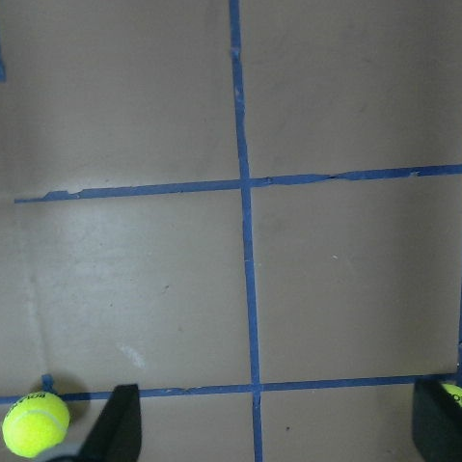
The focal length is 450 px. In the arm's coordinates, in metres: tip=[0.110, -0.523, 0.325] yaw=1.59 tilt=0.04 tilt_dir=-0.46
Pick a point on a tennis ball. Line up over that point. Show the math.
Tennis ball: at (36, 423)
Going straight down, the gripper lands at: (257, 239)
Error right in the image: about -0.239 m
Error up in the image: about -0.188 m
Image right, in the arm's axes = (cos(yaw), sin(yaw)) = (cos(1.59), sin(1.59)) = (-0.019, 1.000)
Image up, in the arm's axes = (-sin(yaw), cos(yaw)) = (-1.000, -0.019)
Move = error right * image right + error up * image up = -0.239 * (-0.019, 1.000) + (-0.188) * (-1.000, -0.019) = (0.193, -0.235) m
New position = tip + move = (0.110, -0.523) + (0.193, -0.235) = (0.303, -0.758) m
Distance to move = sqrt(0.193^2 + (-0.235)^2) = 0.304 m
Lined up before the move (within 0.02 m)? 0.304 >= 0.02, so no
